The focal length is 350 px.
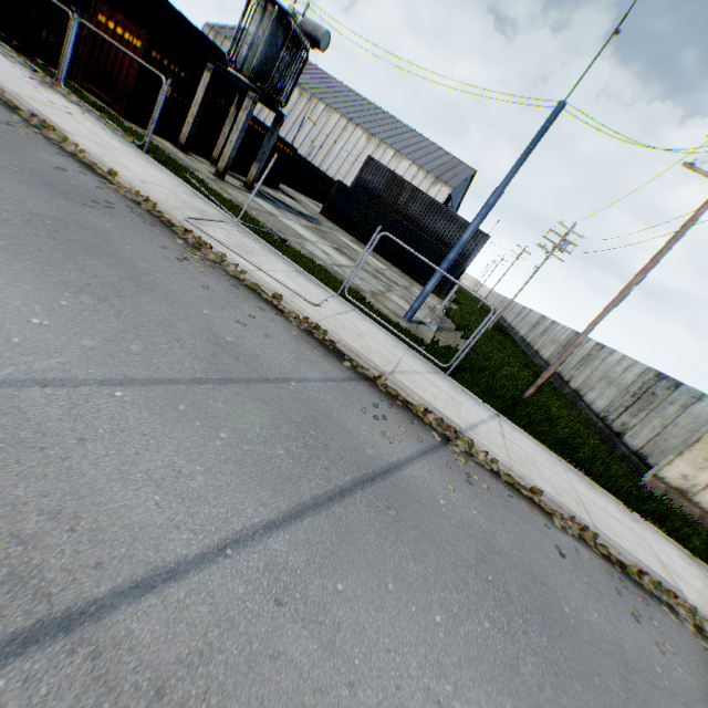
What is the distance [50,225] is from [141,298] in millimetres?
1774

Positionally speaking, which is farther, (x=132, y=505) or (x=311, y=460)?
(x=311, y=460)

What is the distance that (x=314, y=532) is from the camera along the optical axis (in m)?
3.26

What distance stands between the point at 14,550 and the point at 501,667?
3.88 m

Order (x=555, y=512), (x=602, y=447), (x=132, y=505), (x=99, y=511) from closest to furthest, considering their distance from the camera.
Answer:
(x=99, y=511) < (x=132, y=505) < (x=555, y=512) < (x=602, y=447)

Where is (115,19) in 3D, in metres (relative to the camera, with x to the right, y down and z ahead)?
(-8.76, -12.30, 13.01)

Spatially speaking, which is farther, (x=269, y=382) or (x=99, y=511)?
(x=269, y=382)

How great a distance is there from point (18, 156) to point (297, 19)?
1367 centimetres

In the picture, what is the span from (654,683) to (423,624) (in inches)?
141

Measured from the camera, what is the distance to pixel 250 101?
1388cm

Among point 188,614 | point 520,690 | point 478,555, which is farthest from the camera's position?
point 478,555

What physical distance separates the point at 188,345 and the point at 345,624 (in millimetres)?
3484

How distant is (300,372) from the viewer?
561 centimetres

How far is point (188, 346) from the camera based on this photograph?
14.7 feet

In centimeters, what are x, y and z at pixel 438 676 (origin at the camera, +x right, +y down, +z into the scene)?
(67, 256, 281)

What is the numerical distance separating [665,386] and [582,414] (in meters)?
3.42

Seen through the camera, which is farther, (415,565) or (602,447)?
(602,447)

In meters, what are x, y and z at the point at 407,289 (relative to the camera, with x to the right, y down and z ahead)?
(3.17, -3.82, 20.91)

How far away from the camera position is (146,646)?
78.2 inches

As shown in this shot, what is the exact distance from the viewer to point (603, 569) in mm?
5977

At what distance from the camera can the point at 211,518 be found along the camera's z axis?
2814mm

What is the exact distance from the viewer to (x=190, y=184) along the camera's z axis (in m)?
11.5

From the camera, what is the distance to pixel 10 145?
641cm
